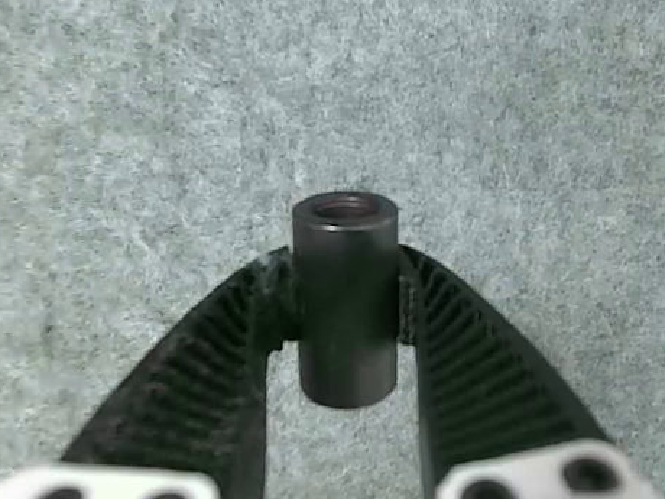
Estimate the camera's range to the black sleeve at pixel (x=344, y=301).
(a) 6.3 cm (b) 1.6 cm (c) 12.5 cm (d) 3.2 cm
c
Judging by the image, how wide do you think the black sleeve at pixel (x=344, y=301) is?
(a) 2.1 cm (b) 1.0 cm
a
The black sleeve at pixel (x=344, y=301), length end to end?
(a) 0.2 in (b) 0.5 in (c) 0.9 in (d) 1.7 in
d
